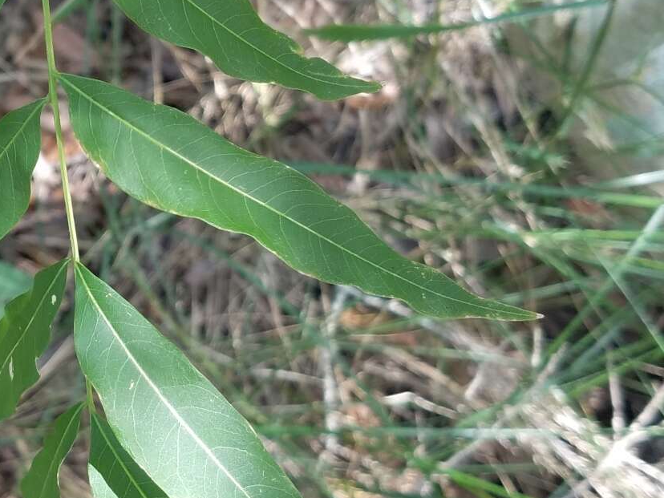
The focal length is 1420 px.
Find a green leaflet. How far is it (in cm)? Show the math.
Position in the image: (253, 201)
Opposite edges: (62, 83), (529, 319)
Apparent span = √((529 − 62)² + (319 − 83)²) = 523 px
Real span ≈ 9.8 cm
Depth = focal length × real span ÷ apparent span = 1420 × 9.8 ÷ 523 = 26.6 cm
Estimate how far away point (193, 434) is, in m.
0.259
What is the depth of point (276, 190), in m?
0.266
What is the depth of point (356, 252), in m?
0.260
